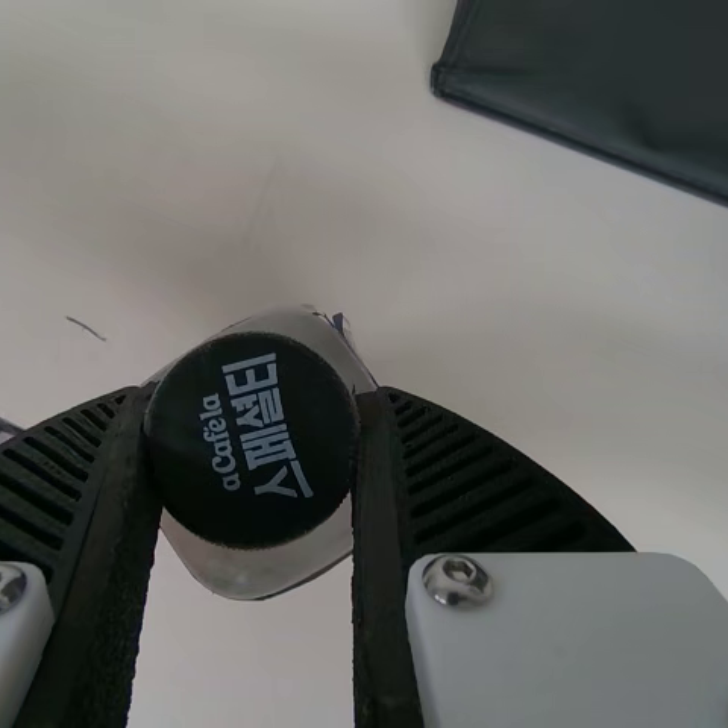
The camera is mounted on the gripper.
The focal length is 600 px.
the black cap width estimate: 3.6 cm
